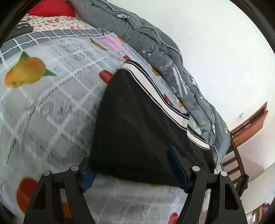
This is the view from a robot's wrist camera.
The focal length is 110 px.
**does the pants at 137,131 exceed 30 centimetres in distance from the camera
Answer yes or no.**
No.

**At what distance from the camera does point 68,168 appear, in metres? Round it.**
Around 0.08 metres.

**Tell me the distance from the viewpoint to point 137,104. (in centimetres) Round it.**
It's about 18 centimetres away.

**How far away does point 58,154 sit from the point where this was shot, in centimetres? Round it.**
I'd estimate 7 centimetres.

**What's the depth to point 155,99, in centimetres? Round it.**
I'd say 24 centimetres.

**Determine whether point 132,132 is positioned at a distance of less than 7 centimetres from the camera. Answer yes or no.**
No.

